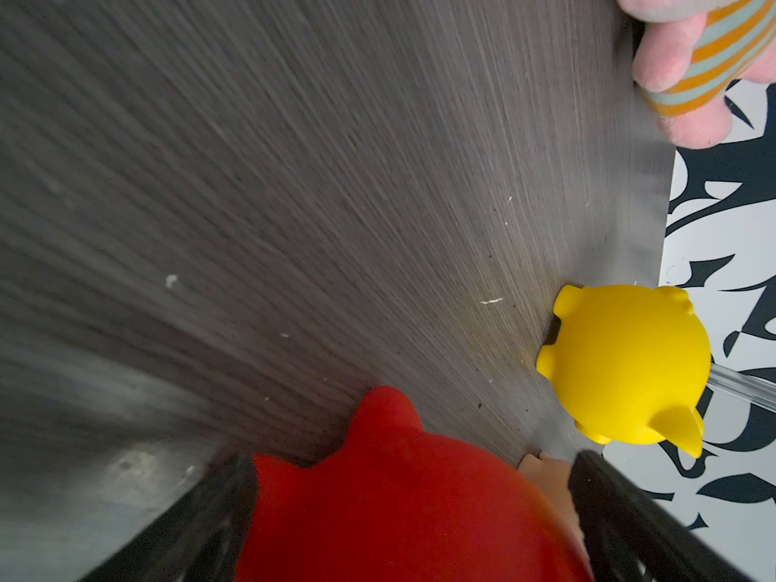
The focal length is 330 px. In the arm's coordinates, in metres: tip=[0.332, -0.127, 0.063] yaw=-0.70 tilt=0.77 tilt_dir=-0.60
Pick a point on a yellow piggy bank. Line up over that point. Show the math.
Yellow piggy bank: pixel (625, 364)
Where the gripper would land: (320, 389)
Gap right in the picture ≈ 0.187 m
Gap up in the picture ≈ -0.051 m, after correcting for the viewing angle (in raw pixels, the point is above the landing spot)
Picture right, in the arm's axes = (cos(yaw), sin(yaw)) = (cos(-0.70), sin(-0.70)) = (0.765, -0.644)
Picture up, in the arm's axes = (-sin(yaw), cos(yaw)) = (0.644, 0.765)
Move = gap right * picture right + gap up * picture up = 0.187 * (0.765, -0.644) + (-0.051) * (0.644, 0.765) = (0.110, -0.159) m
New position = tip + move = (0.332, -0.127) + (0.110, -0.159) = (0.442, -0.286) m
Length of the move = sqrt(0.110^2 + (-0.159)^2) = 0.193 m
Lined up before moving (within 0.02 m)? 0.193 >= 0.02, so no
